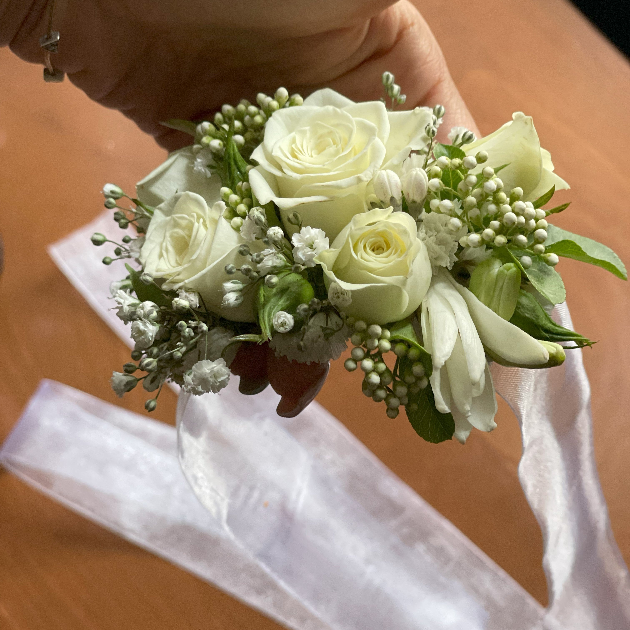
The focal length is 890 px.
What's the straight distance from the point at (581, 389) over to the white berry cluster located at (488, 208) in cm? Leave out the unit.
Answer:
7.8
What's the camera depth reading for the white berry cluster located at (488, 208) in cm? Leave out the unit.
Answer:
19.8
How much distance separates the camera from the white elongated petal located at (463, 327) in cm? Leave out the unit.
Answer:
19.1
